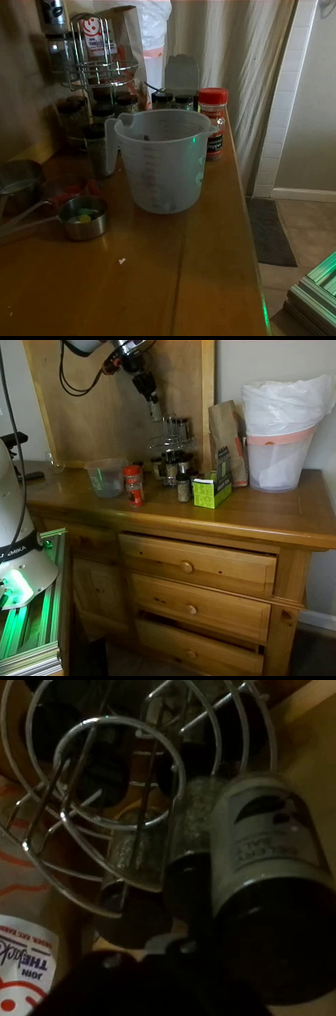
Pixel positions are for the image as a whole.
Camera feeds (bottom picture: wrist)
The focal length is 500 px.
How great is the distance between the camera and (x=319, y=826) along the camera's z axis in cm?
31.0

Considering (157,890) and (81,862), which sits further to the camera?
(81,862)

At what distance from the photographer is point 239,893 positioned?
0.152 m

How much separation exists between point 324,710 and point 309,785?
0.082 meters

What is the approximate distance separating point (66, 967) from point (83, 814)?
12.6 cm

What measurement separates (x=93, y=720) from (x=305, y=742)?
18.0cm

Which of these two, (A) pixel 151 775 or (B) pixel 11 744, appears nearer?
(A) pixel 151 775

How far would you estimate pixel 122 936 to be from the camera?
11.07 inches

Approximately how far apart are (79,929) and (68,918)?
0.67 inches

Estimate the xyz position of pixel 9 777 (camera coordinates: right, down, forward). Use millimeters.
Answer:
(-157, -70, 505)

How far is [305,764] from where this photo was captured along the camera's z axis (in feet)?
1.176

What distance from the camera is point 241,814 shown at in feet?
0.598

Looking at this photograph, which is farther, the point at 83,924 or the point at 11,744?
the point at 11,744

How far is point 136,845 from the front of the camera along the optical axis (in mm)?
296

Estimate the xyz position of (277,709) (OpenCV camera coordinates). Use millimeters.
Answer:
(96, -121, 436)

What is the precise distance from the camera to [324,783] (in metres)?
0.330

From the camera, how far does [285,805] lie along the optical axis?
7.15 inches
